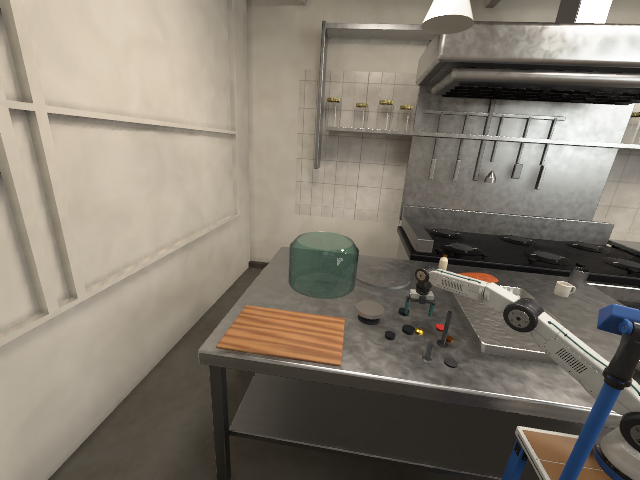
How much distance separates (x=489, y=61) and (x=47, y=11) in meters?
2.599

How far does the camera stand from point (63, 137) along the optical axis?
4.655ft

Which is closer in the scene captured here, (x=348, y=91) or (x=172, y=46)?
(x=172, y=46)

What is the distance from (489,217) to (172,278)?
329.1 cm

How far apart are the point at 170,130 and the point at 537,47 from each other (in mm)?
2729

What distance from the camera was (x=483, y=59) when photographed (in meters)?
2.070

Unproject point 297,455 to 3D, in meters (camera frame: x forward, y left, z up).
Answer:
(1.716, 0.135, -1.293)

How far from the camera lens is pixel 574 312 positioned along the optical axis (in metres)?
1.753

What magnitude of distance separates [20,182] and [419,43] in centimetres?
363.6

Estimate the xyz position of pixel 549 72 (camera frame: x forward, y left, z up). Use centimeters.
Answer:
(212.1, -170.2, 124.2)

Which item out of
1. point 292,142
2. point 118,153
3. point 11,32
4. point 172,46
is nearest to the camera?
point 11,32

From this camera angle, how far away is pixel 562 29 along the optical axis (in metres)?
1.952

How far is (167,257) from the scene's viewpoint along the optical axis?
7.630 feet

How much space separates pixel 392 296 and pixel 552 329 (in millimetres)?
871

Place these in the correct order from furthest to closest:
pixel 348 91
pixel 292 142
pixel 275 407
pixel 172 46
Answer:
pixel 292 142 → pixel 348 91 → pixel 172 46 → pixel 275 407

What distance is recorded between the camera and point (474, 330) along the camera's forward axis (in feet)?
4.611

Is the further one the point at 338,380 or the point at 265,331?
the point at 265,331

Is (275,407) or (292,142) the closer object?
(275,407)

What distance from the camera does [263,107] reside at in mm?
3593

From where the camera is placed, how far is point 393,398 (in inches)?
68.54

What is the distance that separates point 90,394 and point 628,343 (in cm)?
246.5

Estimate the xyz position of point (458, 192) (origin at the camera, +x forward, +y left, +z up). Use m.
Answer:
(3.371, -1.633, 0.560)

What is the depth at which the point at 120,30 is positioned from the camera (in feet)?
5.504
